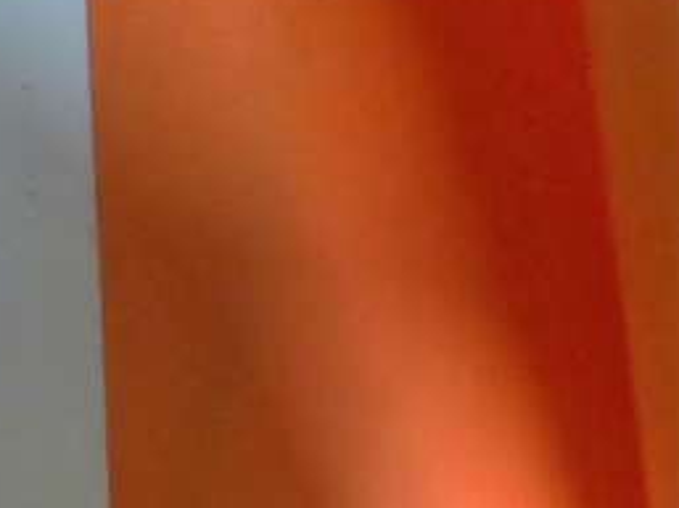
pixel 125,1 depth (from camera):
6.9 cm
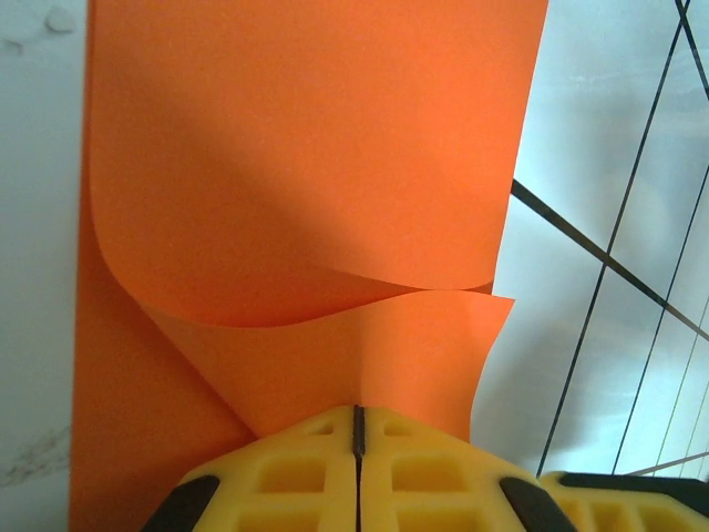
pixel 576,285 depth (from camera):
15.7 cm
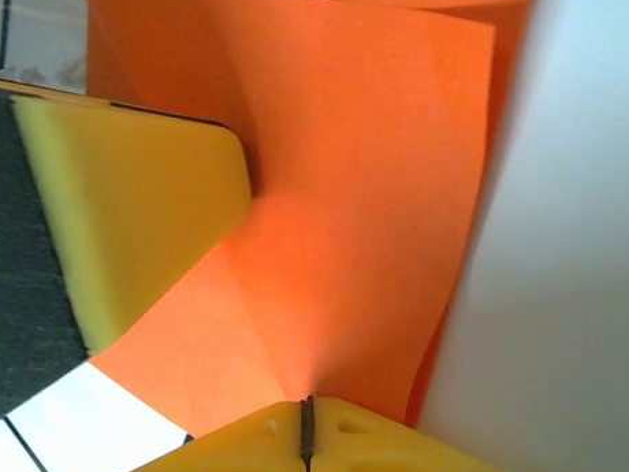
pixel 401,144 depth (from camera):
8.2 cm
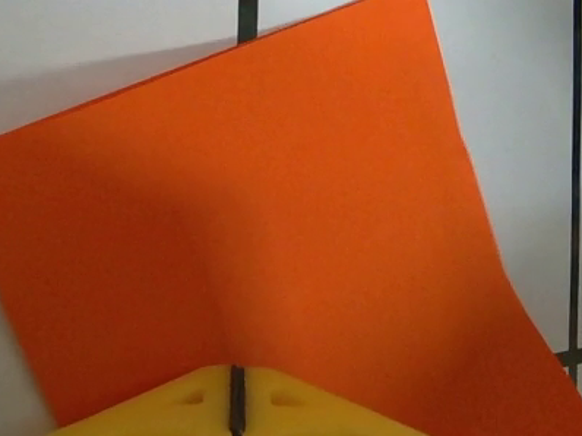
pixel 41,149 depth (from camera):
7.6 cm
